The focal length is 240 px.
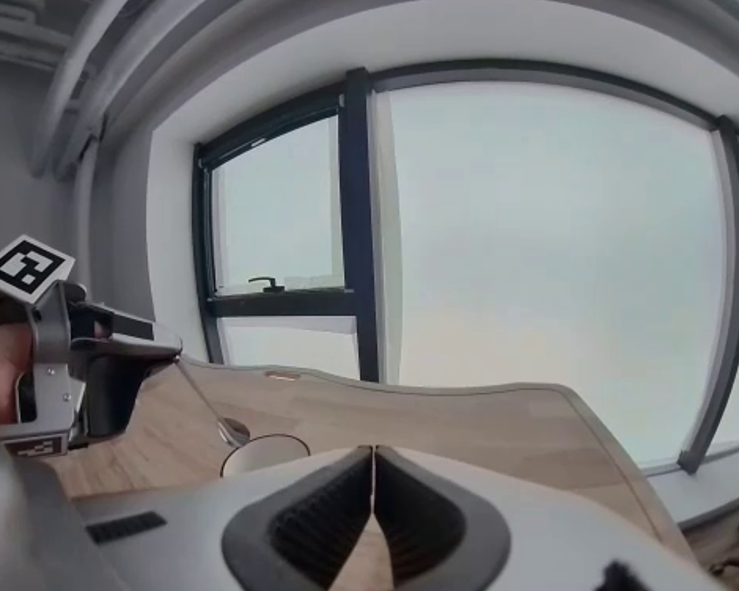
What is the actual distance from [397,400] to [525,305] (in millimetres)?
608

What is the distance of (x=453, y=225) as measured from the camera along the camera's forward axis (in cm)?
80.4

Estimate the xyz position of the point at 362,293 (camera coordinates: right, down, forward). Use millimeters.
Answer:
(-24, -9, 824)

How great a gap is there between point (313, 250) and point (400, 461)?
0.972 m

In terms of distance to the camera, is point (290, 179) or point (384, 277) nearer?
point (384, 277)

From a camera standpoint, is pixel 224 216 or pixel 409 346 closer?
pixel 409 346

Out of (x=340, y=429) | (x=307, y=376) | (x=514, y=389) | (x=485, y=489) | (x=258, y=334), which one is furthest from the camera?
(x=258, y=334)

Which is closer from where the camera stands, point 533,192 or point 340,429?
point 340,429

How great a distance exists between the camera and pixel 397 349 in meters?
0.902

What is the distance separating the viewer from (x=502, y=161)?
727 millimetres

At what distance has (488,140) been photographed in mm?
735

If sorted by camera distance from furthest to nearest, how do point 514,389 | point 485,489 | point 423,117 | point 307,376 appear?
point 423,117, point 307,376, point 514,389, point 485,489

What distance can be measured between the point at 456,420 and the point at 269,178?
1178 mm

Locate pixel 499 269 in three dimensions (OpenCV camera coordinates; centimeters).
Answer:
(44.5, -9.8, 76.4)

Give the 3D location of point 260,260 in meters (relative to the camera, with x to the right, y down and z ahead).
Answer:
(-0.518, -0.177, 1.085)

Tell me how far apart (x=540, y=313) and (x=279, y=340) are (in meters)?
1.095

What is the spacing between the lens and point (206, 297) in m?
1.134

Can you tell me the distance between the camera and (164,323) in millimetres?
920

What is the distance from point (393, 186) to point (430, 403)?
759mm

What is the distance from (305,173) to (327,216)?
22.3 centimetres

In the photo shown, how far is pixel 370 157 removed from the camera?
0.780 metres

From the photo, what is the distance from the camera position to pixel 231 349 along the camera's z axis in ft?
3.930

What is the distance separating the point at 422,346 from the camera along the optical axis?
87.7 cm
